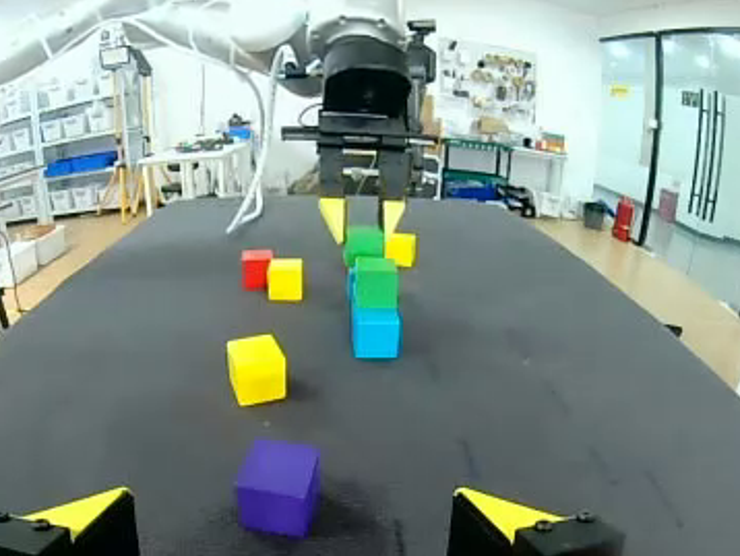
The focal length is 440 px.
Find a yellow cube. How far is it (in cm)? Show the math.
Pixel: (257, 362)
Opposite edges: (252, 337), (262, 402)
Span in the image = √((262 - 252)² + (402 - 337)²) = 66 px
Actual span ≈ 4.1 cm
Distance = focal length × actual span / span in the image = 440 × 4.1 / 66 = 27.3 cm
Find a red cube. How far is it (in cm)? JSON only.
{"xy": [251, 259], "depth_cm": 41.5}
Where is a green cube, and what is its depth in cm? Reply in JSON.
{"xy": [375, 273], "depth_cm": 30.0}
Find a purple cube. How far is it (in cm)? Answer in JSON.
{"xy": [280, 472], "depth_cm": 17.5}
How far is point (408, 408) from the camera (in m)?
0.260
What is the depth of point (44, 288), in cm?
248.1
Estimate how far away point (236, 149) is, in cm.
255.8
